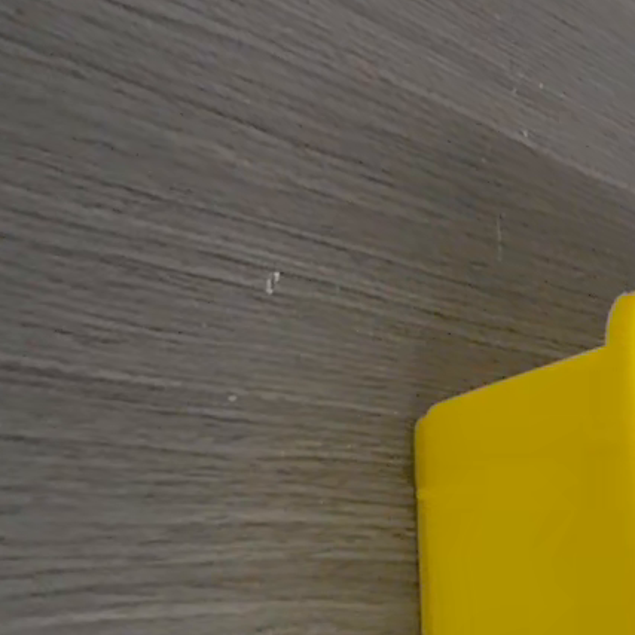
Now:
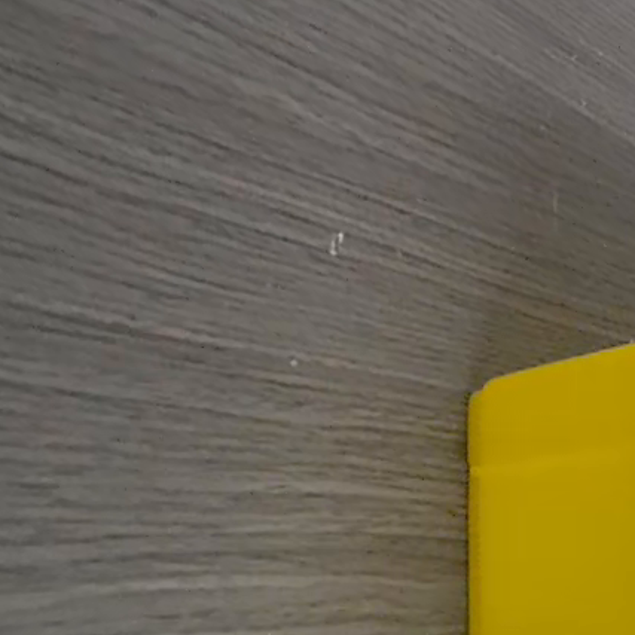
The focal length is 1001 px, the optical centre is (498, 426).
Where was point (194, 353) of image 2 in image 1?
[130, 393]
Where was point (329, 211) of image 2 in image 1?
[264, 252]
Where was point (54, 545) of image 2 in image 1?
out of view
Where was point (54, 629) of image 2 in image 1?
out of view
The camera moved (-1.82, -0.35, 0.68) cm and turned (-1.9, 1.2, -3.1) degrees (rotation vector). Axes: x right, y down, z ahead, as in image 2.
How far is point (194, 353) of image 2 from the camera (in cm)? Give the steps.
In image 1: (130, 393)
Lens distortion: small
With the camera's turn undone = (130, 393) rotated by (1.9, -1.2, 3.1) degrees = (109, 339)
Disparity in x = 109 - 194 = -85 px
Pixels from centre = 109 - 498 = -389 px
Depth = (focal length * move right - pixels from centre * move ahead) / disparity = (1001 * (-1.82) - (-389) * 0.68) / (-85) = (-1821.82 - (-264.52)) / (-85) = -1557.3 / (-85) = 18.3 cm
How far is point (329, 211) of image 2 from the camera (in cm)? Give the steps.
In image 1: (264, 252)
Lens distortion: small, but non-square pixels can throw off triangulation
Depth by eye: about 21.3 cm
